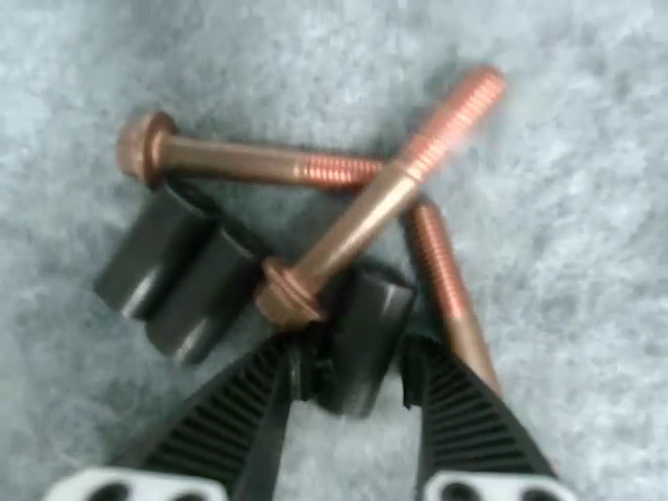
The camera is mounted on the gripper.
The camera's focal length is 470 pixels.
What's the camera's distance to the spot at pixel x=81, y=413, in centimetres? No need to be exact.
Estimated at 13 centimetres.

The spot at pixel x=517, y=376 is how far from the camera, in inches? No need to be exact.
4 inches, roughly.

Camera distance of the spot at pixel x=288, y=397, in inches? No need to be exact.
Its depth is about 4 inches.

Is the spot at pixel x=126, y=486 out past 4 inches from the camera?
no

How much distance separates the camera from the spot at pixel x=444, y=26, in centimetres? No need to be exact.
11 centimetres, roughly.

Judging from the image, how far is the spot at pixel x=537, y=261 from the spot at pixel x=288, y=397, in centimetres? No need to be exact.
My estimate is 7 centimetres.

